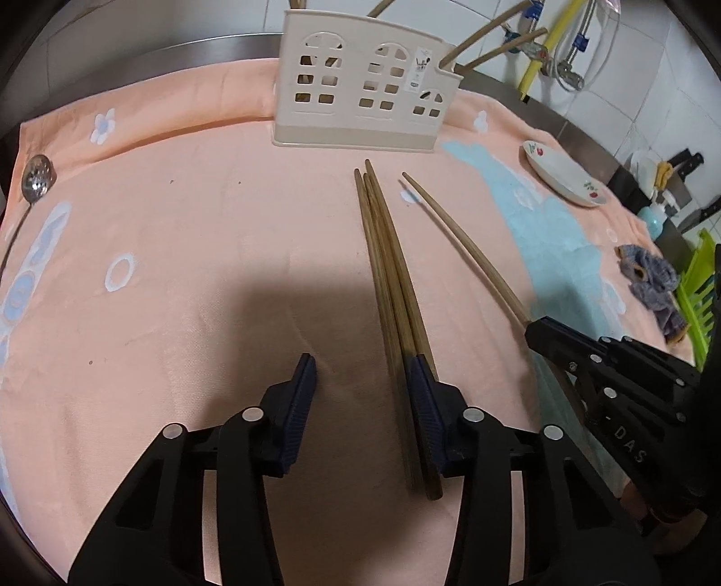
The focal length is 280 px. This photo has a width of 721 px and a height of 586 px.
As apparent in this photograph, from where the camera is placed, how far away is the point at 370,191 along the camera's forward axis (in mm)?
218

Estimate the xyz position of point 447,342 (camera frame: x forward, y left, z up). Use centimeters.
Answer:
(15.0, -4.7, -2.9)

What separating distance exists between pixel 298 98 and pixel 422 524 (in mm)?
321

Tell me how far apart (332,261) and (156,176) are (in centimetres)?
19.1

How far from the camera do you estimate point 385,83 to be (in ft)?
0.69

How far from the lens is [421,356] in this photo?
118 mm

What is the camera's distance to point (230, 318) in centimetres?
13.1

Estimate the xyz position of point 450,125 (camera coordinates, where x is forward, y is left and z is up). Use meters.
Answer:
(0.375, -0.142, 0.268)

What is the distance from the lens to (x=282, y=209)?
18.5 centimetres

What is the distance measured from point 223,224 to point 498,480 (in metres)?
0.19

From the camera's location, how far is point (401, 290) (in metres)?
0.16

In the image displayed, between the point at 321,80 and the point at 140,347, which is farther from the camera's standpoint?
the point at 321,80

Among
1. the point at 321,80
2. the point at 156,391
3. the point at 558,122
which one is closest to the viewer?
the point at 156,391

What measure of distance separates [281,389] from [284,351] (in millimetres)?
40

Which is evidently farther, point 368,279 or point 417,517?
point 368,279

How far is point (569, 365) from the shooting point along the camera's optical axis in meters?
0.11

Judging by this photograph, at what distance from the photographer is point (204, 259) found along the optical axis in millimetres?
147

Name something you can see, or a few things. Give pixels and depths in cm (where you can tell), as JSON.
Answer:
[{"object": "single chopstick", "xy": [463, 238], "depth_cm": 20.5}, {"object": "slotted metal spoon", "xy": [38, 176]}, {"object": "green rack", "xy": [699, 289]}, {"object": "grey knitted cloth", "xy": [649, 275]}, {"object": "cream utensil holder", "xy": [365, 90], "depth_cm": 21.3}, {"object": "peach towel", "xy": [203, 235], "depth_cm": 15.8}]
